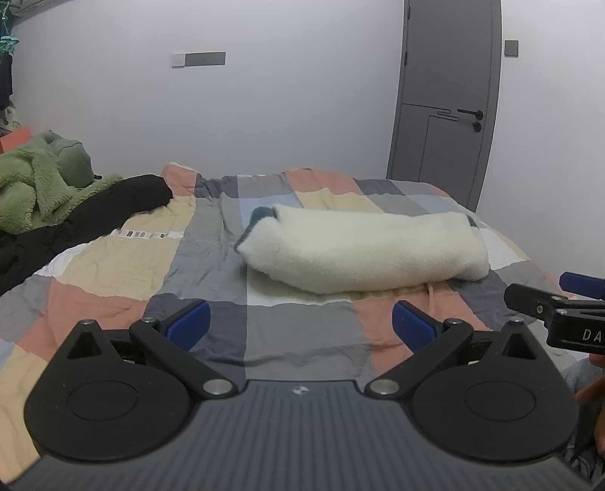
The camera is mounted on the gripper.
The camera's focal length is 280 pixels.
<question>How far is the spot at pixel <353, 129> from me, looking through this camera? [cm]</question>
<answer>~202.4 cm</answer>
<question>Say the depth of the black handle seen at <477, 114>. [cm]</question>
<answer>~119.9 cm</answer>
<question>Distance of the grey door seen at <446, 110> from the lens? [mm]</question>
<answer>~1445 mm</answer>
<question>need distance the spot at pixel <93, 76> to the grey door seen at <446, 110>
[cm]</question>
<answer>~240.8 cm</answer>
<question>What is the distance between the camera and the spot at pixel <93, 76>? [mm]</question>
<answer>~1309 mm</answer>
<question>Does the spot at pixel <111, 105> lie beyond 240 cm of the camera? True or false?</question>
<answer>false</answer>
